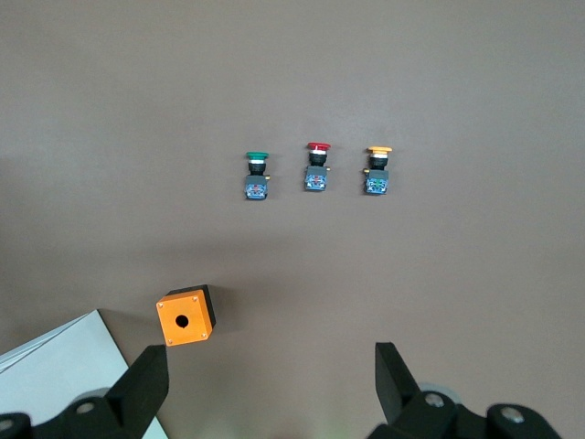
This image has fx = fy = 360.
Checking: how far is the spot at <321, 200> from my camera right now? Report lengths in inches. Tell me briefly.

The spot at <321, 200> has a depth from the camera of 24.4 inches.

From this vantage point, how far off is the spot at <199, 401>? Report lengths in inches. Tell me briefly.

In this image, the depth of the spot at <199, 401> is roughly 26.4 inches.

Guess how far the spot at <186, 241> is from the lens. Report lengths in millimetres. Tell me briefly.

In this image, the depth of the spot at <186, 241> is roughly 631 millimetres.

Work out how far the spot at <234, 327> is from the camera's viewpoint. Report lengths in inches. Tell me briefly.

Seen from the camera, the spot at <234, 327> lies at a depth of 25.6 inches.

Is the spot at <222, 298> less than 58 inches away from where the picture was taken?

yes

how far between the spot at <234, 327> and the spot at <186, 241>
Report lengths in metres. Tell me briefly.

The distance from the spot at <234, 327> to the spot at <186, 241> is 0.180 metres.

